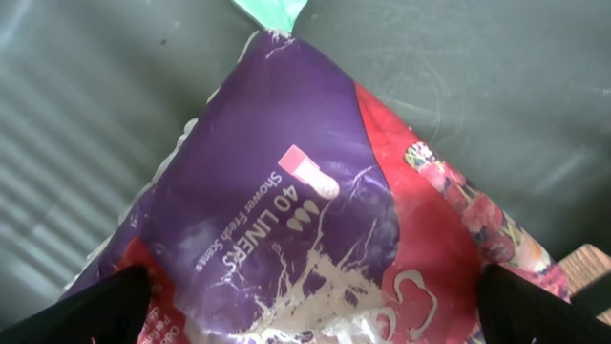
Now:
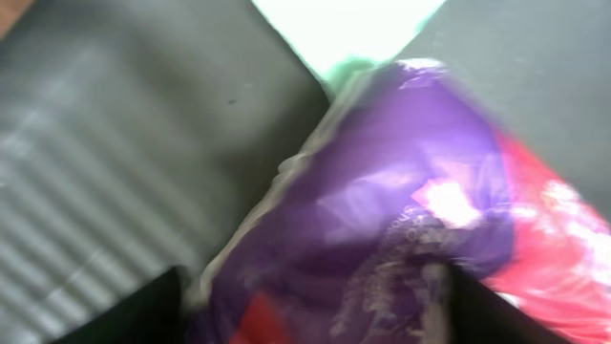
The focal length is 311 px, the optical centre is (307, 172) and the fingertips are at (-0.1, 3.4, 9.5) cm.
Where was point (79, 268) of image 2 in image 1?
[54, 206]
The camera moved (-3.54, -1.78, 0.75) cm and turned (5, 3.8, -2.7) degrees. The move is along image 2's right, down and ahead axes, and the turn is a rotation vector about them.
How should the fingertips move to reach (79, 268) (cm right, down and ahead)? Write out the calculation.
In image 1: (54, 206)
Lens distortion: small
Corrected for the turn = (54, 206) rotated by (-5, -3.8, 2.7) degrees = (12, 223)
Parallax in x = 12 - 79 = -67 px
Pixels from centre = 12 - 307 = -295 px
Depth = (focal length * move right - pixels from centre * move ahead) / parallax = (311 * (-3.54) - (-295) * 0.75) / (-67) = (-1100.94 - (-221.25)) / (-67) = -879.69 / (-67) = 13.1 cm
Right of the camera = (x - centre x) * depth / focal length = (79 - 307) * 13.1 / 311 = -9.6 cm
Down from the camera = (y - centre y) * depth / focal length = (268 - 172) * 13.1 / 311 = 4.0 cm
From the fingertips = (right, down, depth) - fingertips = (-9.6, 4.0, 13.1) - (-0.1, 3.4, 9.5) = (-9.5, 0.6, 3.6) cm
Would closing now pinch that exact spot? no
